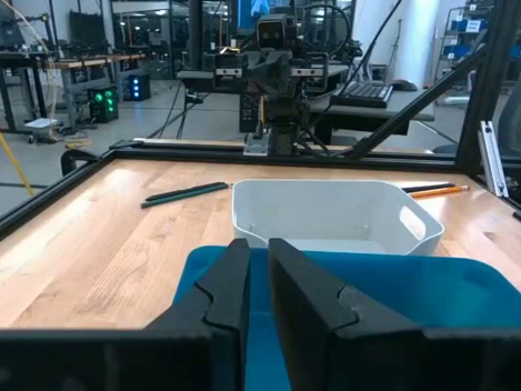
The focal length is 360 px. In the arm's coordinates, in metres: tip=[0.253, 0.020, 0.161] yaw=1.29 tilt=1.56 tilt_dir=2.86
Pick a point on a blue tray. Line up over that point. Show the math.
Blue tray: pixel (449, 291)
Going straight down, the gripper lands: below the picture
Error right in the picture ≈ 0.185 m
Error up in the picture ≈ 0.171 m
Picture right, in the arm's axes = (cos(yaw), sin(yaw)) = (cos(1.29), sin(1.29)) = (0.277, 0.961)
Picture up, in the arm's axes = (-sin(yaw), cos(yaw)) = (-0.961, 0.277)
Move = error right * picture right + error up * picture up = 0.185 * (0.277, 0.961) + 0.171 * (-0.961, 0.277) = (-0.113, 0.225) m
New position = tip + move = (0.253, 0.020) + (-0.113, 0.225) = (0.140, 0.245) m
Length of the move = sqrt((-0.113)^2 + 0.225^2) = 0.252 m
Already lined up (within 0.02 m)? 0.252 >= 0.02, so no
